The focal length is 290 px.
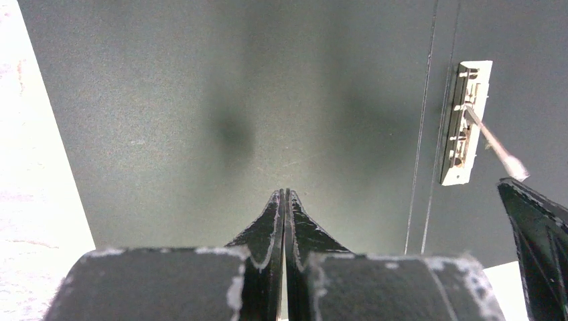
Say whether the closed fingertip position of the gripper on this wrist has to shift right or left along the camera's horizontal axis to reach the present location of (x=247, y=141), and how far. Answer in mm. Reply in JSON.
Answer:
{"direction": "left", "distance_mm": 25}

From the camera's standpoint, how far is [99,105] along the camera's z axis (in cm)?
16.2

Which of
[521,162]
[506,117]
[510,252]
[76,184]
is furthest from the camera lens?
[510,252]

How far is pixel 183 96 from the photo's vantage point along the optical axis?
0.17 meters

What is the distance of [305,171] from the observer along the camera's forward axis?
0.21 meters

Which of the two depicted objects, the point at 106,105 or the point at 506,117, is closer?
the point at 106,105

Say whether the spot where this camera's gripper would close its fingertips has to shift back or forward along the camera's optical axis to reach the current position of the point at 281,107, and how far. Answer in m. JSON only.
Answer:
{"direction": "forward", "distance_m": 0.039}

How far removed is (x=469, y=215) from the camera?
265 millimetres

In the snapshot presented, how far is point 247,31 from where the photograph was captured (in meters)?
0.17

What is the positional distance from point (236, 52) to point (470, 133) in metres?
0.19

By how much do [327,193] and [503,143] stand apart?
16.4 centimetres

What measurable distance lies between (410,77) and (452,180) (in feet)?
0.33

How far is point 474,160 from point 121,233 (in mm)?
278

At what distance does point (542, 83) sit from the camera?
0.780 ft

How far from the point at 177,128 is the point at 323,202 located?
0.382 ft

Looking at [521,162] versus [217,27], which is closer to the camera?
[217,27]

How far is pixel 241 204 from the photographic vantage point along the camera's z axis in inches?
8.00

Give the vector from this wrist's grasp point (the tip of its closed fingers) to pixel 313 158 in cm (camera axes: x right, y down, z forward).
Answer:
(2.0, -2.0, 5.7)

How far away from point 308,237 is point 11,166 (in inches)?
7.01

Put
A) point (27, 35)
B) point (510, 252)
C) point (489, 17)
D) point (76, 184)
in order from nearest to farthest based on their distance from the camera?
point (27, 35) < point (76, 184) < point (489, 17) < point (510, 252)

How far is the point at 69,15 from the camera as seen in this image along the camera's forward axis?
5.72 inches

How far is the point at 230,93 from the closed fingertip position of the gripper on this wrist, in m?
0.07

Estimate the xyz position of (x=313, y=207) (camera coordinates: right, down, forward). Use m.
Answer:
(0.019, 0.035, 0.219)

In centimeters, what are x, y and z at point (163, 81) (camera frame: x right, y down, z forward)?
(-7.2, -4.6, 16.6)

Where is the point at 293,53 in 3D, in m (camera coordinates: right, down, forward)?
(0.003, -0.067, 0.179)

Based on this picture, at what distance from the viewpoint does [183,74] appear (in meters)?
0.17

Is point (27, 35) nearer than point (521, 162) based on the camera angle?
Yes
